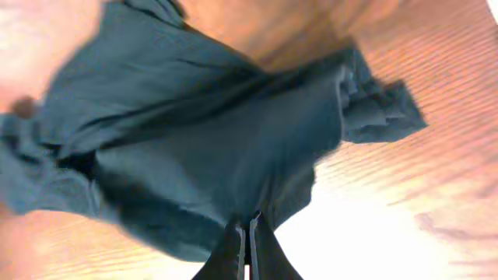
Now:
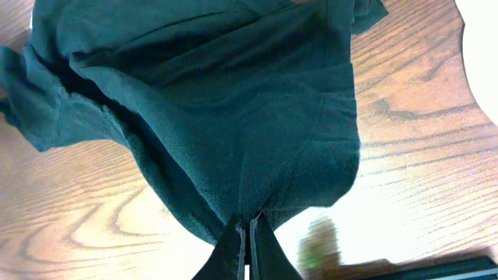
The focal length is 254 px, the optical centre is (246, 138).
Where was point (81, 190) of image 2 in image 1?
[88, 270]
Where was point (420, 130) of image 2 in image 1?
[474, 253]
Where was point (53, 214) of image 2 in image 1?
out of view
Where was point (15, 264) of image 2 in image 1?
out of view
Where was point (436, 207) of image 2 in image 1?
out of view
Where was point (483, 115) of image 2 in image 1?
out of view
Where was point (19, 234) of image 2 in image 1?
out of view
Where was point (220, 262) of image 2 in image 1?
on the gripper
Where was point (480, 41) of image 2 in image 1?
out of view
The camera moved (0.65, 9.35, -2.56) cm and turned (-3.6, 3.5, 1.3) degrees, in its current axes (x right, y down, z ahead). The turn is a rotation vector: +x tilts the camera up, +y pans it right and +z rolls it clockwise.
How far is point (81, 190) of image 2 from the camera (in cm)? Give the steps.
In image 1: (88, 270)
Lens distortion: small
With the camera's turn undone = (88, 270) rotated by (3.6, -3.5, -1.3) degrees = (74, 259)
Parallax in y = 259 - 190 = 69 px
Pixels from centre = 259 - 138 = 121 px
Depth = (focal length * move down - pixels from centre * move ahead) / parallax = (254 * 9.35 - 121 * (-2.56)) / 69 = (2374.9 - (-309.76)) / 69 = 2684.66 / 69 = 38.9 cm
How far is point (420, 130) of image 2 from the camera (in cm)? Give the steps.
In image 1: (474, 253)
Lens distortion: small
With the camera's turn undone = (474, 253) rotated by (3.6, -3.5, -1.3) degrees = (445, 225)
Parallax in y = 225 - 130 = 95 px
Pixels from centre = 225 - 138 = 87 px
Depth = (focal length * move down - pixels from centre * move ahead) / parallax = (254 * 9.35 - 87 * (-2.56)) / 95 = (2374.9 - (-222.72)) / 95 = 2597.62 / 95 = 27.3 cm
